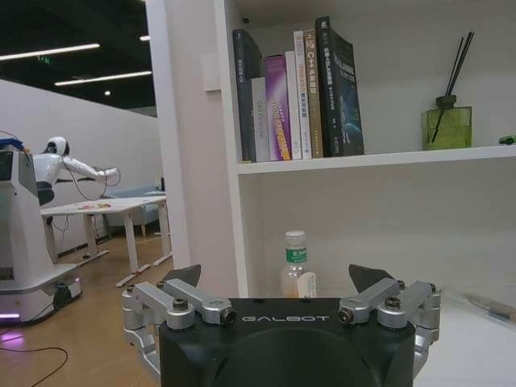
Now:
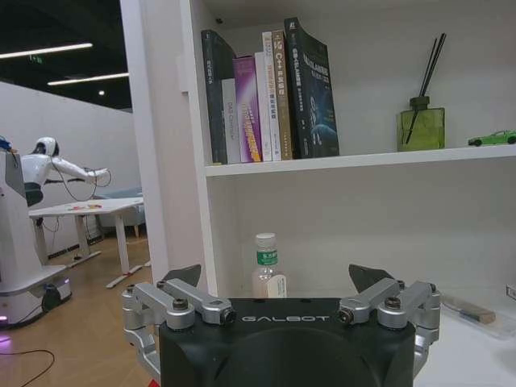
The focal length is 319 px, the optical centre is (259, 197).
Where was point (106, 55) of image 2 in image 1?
[113, 55]
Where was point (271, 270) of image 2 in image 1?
[300, 268]
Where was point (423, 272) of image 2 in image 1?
[447, 271]
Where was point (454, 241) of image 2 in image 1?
[478, 240]
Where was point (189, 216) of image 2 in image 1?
[212, 214]
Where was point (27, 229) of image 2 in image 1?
[39, 228]
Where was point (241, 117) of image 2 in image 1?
[271, 115]
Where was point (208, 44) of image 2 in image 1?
[239, 43]
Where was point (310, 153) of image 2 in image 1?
[341, 152]
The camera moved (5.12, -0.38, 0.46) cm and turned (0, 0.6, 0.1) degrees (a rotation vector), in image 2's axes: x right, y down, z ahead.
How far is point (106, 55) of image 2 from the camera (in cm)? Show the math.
Same point in image 1: (113, 55)
Lens distortion: small
Corrected for the turn = (113, 55) rotated by (0, -0.6, -0.1) degrees = (109, 55)
Parallax in x = 109 - 106 = 3 px, too small to triangulate
Depth ≈ 591.5 cm
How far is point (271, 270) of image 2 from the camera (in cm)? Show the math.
Same point in image 1: (300, 268)
Lens distortion: small
Corrected for the turn = (300, 268) rotated by (0, -0.6, -0.1) degrees = (297, 268)
Parallax in x = 297 - 271 = 26 px
Pixels from centre = 297 - 259 = 38 px
Depth = (focal length × move right - pixels from centre × move ahead) / parallax = (319 × 5.12 - 38 × 0.46) / 26 = (1633.28 - 17.48) / 26 = 1615.8 / 26 = 62.1 cm
